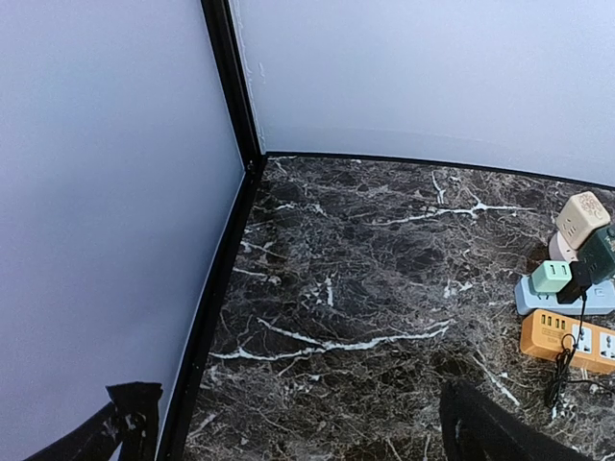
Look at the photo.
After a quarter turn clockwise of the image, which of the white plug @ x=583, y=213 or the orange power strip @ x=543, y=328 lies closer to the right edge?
the white plug
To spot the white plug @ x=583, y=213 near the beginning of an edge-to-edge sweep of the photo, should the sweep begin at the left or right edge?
right
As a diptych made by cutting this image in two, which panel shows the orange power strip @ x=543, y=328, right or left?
right
